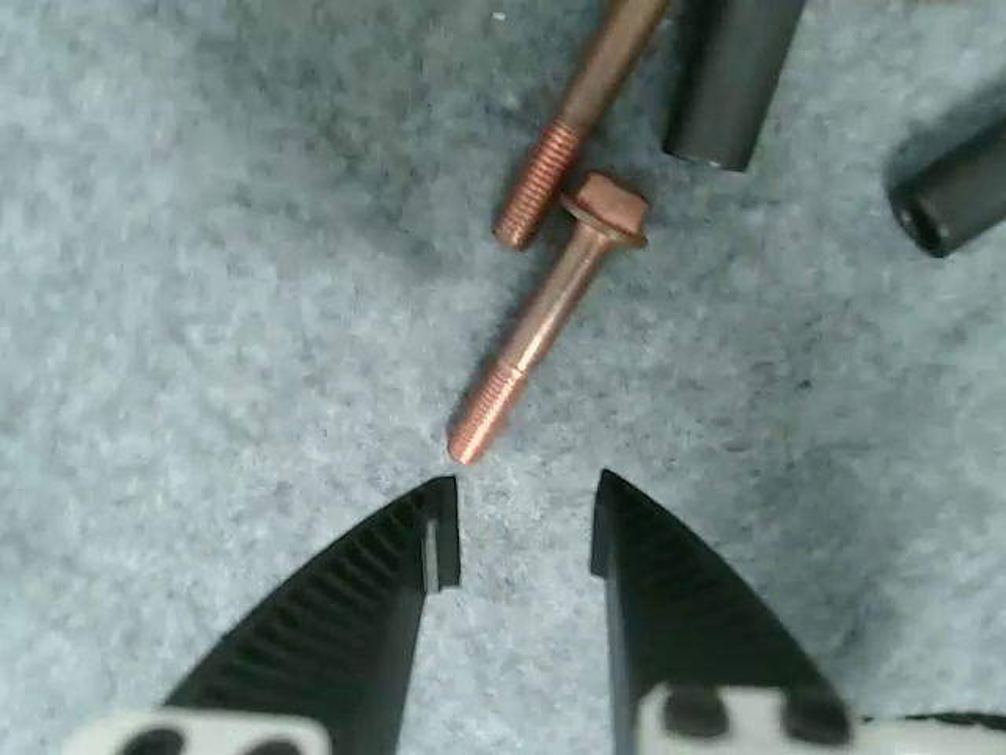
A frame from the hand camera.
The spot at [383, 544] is 69 mm above the work surface.
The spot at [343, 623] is 87 mm above the work surface.
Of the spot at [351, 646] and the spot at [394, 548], the spot at [394, 548] is lower.
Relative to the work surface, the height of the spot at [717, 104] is 15 mm.
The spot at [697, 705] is 104 mm above the work surface.
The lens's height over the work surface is 159 mm.
